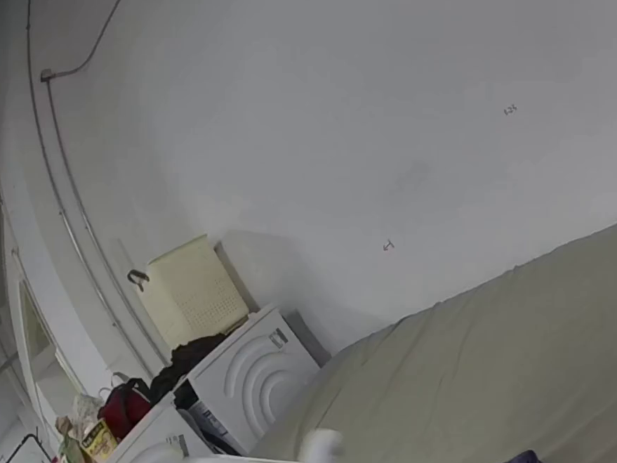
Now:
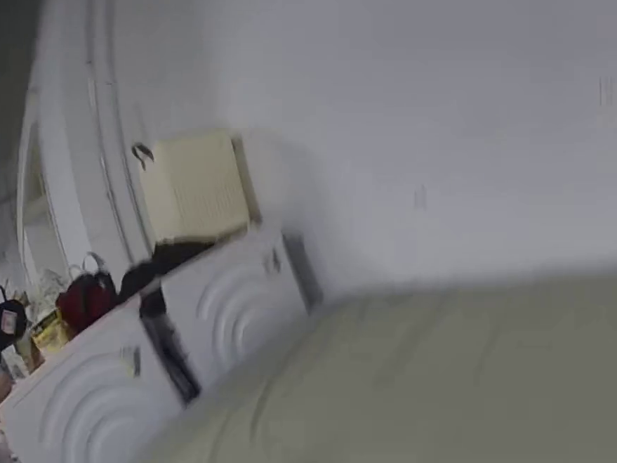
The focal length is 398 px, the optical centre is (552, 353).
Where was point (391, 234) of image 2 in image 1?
[372, 284]
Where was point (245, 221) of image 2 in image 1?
[244, 312]
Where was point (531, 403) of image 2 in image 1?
[502, 365]
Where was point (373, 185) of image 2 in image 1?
[344, 247]
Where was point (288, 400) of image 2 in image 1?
[317, 433]
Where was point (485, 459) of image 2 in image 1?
[471, 412]
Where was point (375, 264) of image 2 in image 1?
[367, 314]
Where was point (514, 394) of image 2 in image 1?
[489, 364]
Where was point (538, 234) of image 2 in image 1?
[493, 244]
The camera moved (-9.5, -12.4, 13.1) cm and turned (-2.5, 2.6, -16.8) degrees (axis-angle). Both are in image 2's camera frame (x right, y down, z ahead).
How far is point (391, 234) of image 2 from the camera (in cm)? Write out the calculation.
In image 1: (372, 284)
Lens distortion: too large to triangulate
Depth by eye ≈ 129.8 cm
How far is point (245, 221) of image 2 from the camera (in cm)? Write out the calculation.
In image 1: (244, 312)
Lens distortion: too large to triangulate
Depth by eye ≈ 129.2 cm
